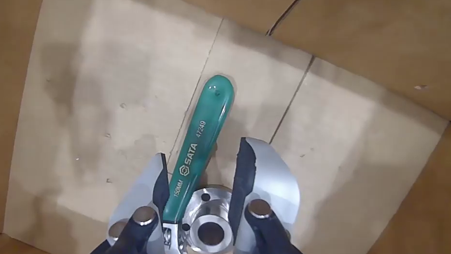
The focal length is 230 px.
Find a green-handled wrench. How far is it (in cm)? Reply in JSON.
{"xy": [216, 97], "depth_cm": 14.7}
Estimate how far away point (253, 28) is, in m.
0.141
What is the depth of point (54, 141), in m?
0.171
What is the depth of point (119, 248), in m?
0.075
